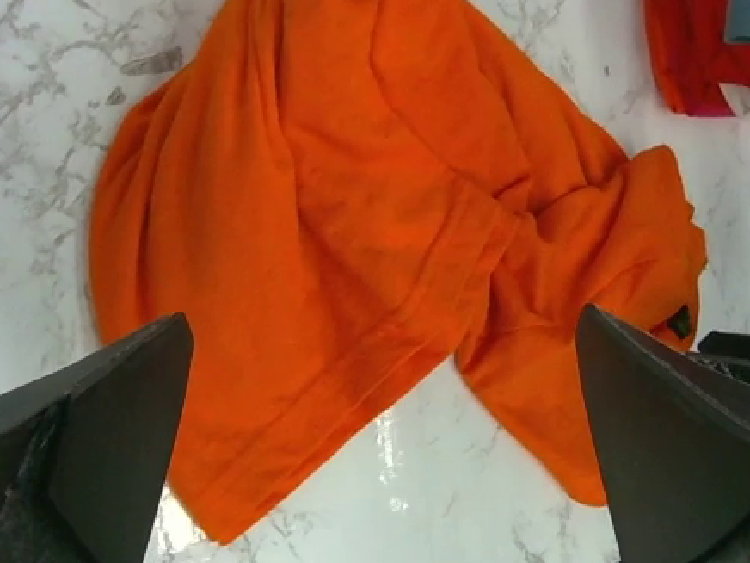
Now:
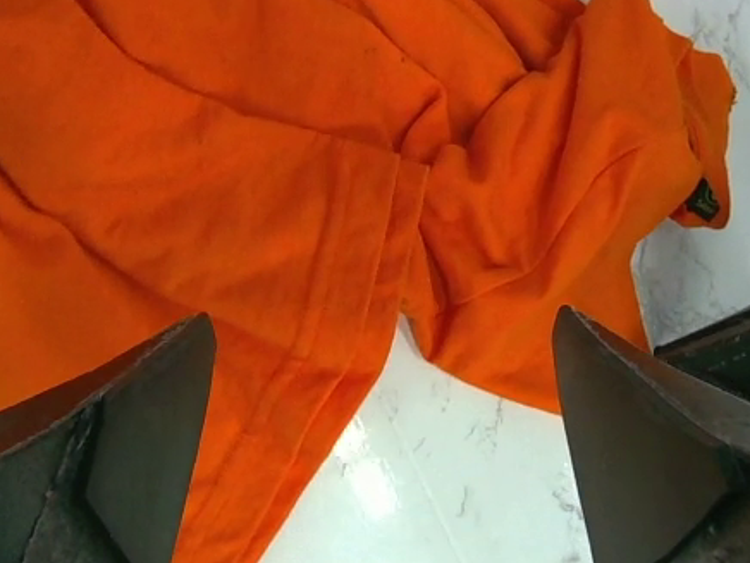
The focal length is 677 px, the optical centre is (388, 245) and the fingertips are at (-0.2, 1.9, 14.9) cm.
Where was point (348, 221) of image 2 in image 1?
[456, 235]
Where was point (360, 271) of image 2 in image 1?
[456, 273]
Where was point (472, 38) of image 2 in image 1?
[562, 148]
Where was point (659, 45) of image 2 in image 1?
[680, 198]
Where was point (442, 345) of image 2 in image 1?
[478, 362]
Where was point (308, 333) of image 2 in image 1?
[412, 303]
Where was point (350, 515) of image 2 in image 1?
[369, 479]
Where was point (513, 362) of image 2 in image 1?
[519, 399]
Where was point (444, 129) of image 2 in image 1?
[523, 203]
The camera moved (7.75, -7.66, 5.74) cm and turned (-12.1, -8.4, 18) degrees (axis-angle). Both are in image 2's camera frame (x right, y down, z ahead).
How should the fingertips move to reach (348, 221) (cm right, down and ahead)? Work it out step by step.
In image 1: (456, 235)
Lens distortion: small
Without the rotation = (456, 235) rotated by (12.1, 8.4, -18) degrees = (531, 51)
Shift in x = 531 - 348 = 183 px
Pixels from centre = 531 - 388 = 143 px
Depth = (focal length * move right - pixels from centre * move ahead) / shift = (677 * 7.75 - 143 * 5.74) / 183 = (5246.75 - 820.82) / 183 = 4425.93 / 183 = 24.2 cm
Right of the camera = (x - centre x) * depth / focal length = (348 - 388) * 24.2 / 677 = -1.4 cm
Down from the camera = (y - centre y) * depth / focal length = (221 - 245) * 24.2 / 677 = -0.9 cm
Offset = (right, down, depth) - fingertips = (-1.4, -0.9, 24.2) - (-0.2, 1.9, 14.9) = (-1.2, -2.8, 9.3) cm
Would closing now pinch that exact spot? no
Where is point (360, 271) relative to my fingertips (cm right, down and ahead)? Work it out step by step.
In image 1: (456, 273)
Lens distortion: small
Without the rotation = (456, 273) rotated by (12.1, 8.4, -18) degrees = (542, 90)
Shift in x = 542 - 360 = 182 px
Pixels from centre = 542 - 388 = 154 px
Depth = (focal length * move right - pixels from centre * move ahead) / shift = (677 * 7.75 - 154 * 5.74) / 182 = (5246.75 - 883.96) / 182 = 4362.79 / 182 = 24.0 cm
Right of the camera = (x - centre x) * depth / focal length = (360 - 388) * 24.0 / 677 = -1.0 cm
Down from the camera = (y - centre y) * depth / focal length = (271 - 245) * 24.0 / 677 = 0.9 cm
Offset = (right, down, depth) - fingertips = (-1.0, 0.9, 24.0) - (-0.2, 1.9, 14.9) = (-0.8, -1.0, 9.1) cm
Would closing now pinch that exact spot? no
